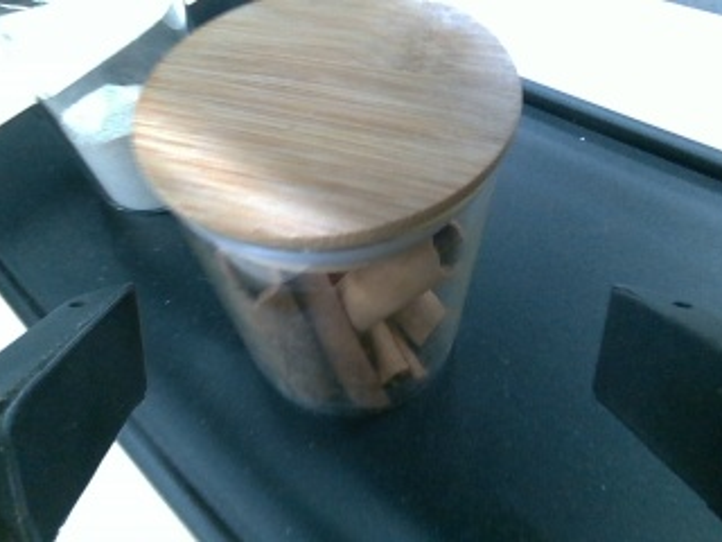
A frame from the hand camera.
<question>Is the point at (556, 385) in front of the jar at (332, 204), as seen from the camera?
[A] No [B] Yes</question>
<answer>[A] No</answer>
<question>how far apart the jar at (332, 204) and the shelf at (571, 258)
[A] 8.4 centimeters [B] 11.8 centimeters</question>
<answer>[B] 11.8 centimeters</answer>
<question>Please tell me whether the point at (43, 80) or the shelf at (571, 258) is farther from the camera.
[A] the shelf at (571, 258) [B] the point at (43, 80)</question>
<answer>[A] the shelf at (571, 258)</answer>
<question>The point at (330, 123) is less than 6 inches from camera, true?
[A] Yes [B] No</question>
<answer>[A] Yes</answer>
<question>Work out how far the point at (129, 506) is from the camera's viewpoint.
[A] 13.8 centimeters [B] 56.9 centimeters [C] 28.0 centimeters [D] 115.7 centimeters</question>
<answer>[A] 13.8 centimeters</answer>
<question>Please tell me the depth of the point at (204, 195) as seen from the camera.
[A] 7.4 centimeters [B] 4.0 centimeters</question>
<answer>[A] 7.4 centimeters</answer>
